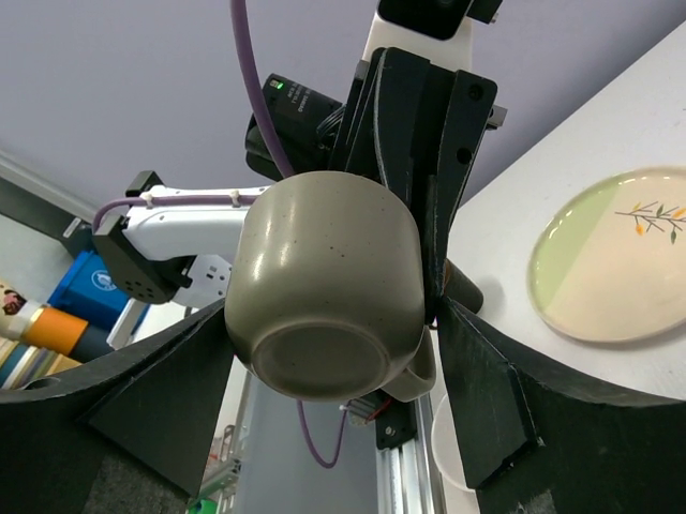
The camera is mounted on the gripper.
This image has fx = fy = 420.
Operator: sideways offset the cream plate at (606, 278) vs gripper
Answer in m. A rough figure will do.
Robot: 0.27m to the right
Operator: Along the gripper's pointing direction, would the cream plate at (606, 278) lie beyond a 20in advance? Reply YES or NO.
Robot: NO
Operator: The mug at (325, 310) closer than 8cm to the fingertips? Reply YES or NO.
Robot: YES
